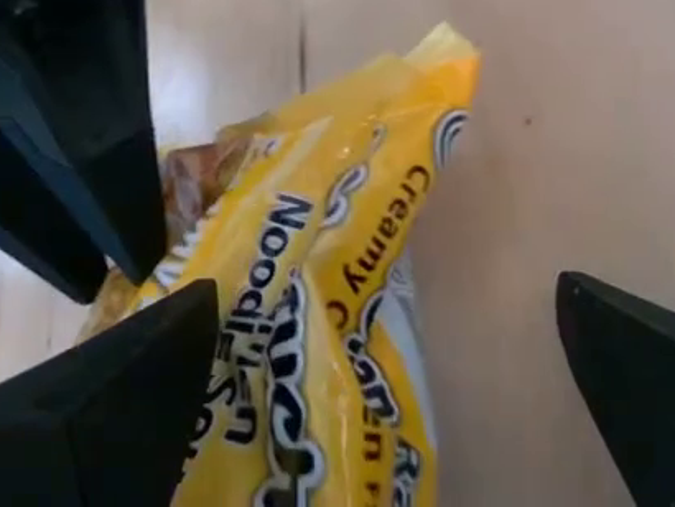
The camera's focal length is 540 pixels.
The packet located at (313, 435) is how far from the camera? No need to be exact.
Around 4 inches

